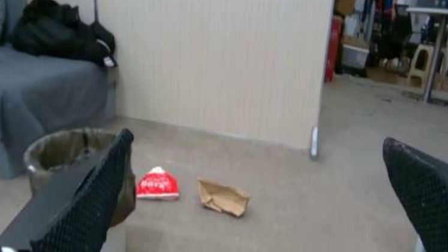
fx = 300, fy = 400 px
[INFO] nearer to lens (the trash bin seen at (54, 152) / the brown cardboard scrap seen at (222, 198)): The trash bin.
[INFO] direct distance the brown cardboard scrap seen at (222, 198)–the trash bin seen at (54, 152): 54 cm.
